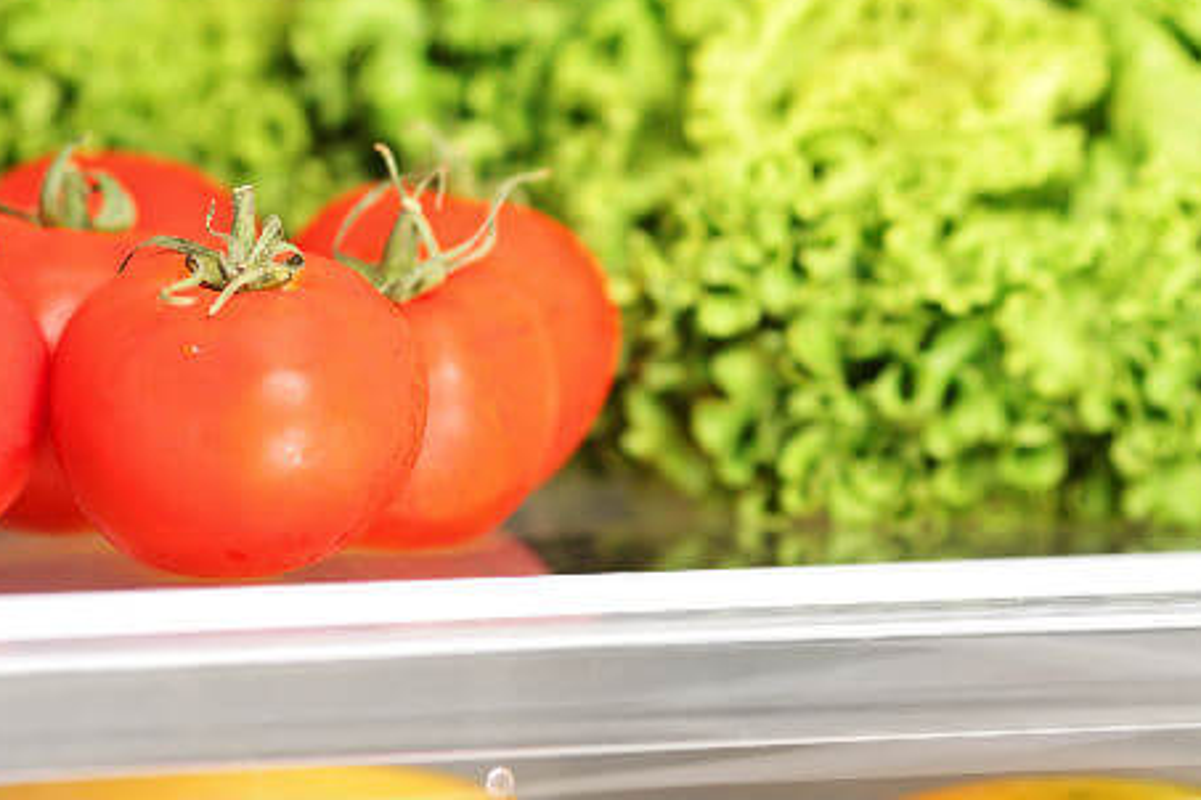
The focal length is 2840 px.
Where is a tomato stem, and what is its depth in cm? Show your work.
Location: (417, 237)
Endpoints: (340, 260), (542, 176)
Size in pixels = sqrt((542 - 340)**2 + (260 - 176)**2) = 219 px
Actual size ~ 4.3 cm
Depth = focal length * actual size / size in pixels = 2840 * 4.3 / 219 = 55.8 cm
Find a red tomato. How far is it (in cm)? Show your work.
Location: (237, 414)
Endpoints: (51, 422), (425, 406)
Size in pixels = sqrt((425 - 51)**2 + (422 - 406)**2) = 374 px
Actual size ~ 6.7 cm
Depth = focal length * actual size / size in pixels = 2840 * 6.7 / 374 = 50.9 cm
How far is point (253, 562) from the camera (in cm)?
51.8
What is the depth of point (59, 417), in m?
0.52
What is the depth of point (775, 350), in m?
0.67
